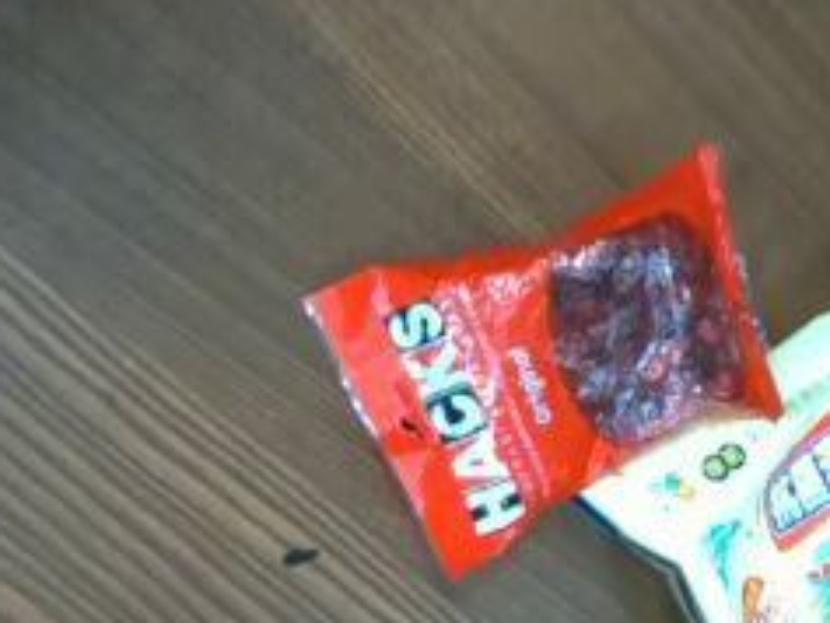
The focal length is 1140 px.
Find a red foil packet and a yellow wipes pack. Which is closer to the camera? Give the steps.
Red foil packet: pixel (534, 355), depth ≈ 40.9 cm
Yellow wipes pack: pixel (782, 509), depth ≈ 47.1 cm
Compare the depths: 40.9 < 47.1
Closer to the camera: red foil packet
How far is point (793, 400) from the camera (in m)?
0.47
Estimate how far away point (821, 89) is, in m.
0.49
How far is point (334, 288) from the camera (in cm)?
40.4
